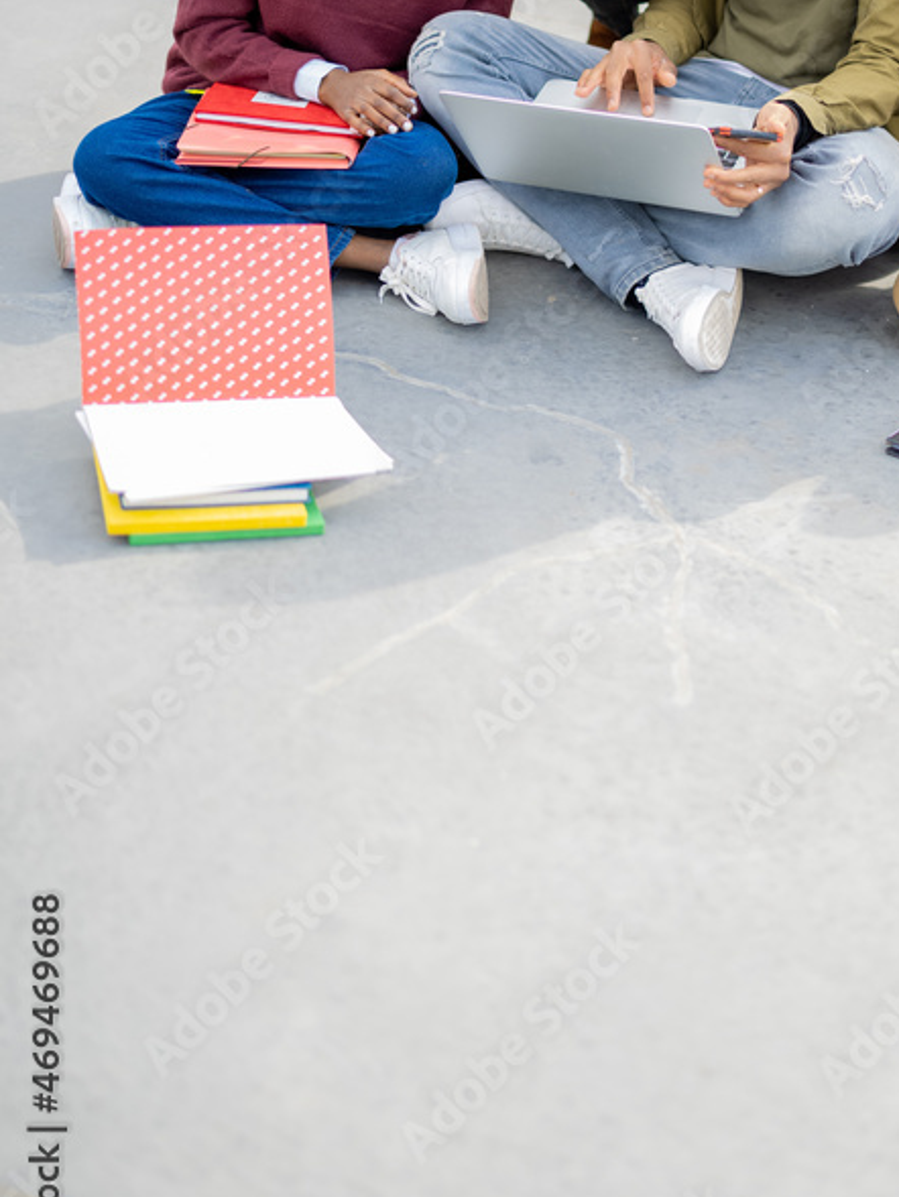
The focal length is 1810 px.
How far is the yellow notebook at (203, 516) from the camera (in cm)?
215.6
